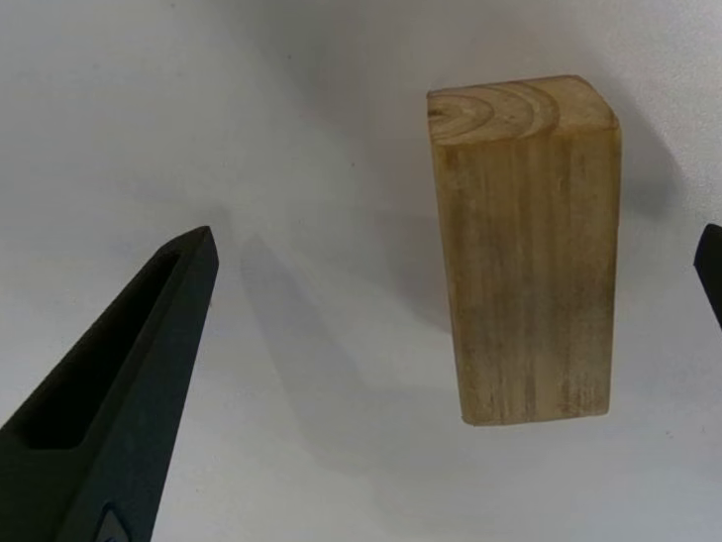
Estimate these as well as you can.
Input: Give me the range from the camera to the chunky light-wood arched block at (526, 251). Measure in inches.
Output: Approx. 4.2 inches.
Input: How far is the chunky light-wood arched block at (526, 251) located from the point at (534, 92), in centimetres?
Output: Approx. 3.0 centimetres.
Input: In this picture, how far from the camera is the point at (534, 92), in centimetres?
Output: Approx. 11.3 centimetres.
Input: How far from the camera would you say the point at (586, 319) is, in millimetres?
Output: Approx. 112 millimetres.
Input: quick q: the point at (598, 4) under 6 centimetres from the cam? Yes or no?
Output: No.
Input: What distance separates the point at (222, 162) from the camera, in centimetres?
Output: Approx. 13.4 centimetres.
